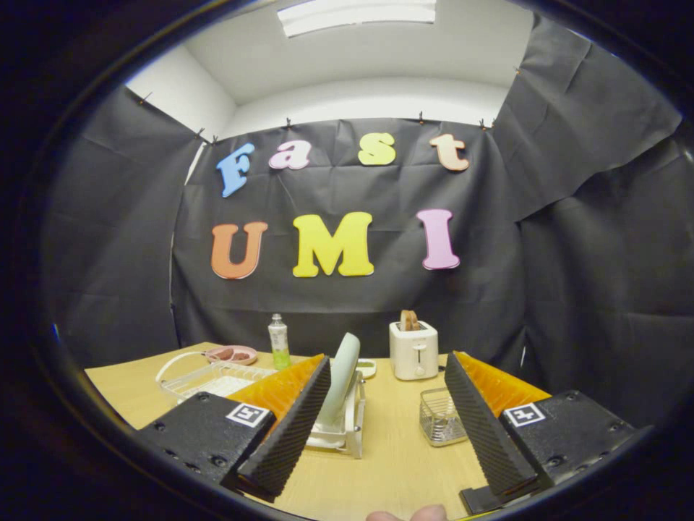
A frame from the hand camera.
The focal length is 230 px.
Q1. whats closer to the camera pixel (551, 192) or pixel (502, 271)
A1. pixel (551, 192)

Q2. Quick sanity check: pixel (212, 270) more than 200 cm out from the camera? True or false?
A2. false

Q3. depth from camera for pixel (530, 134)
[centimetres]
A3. about 58 cm

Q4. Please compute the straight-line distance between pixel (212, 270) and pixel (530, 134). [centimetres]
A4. about 160 cm

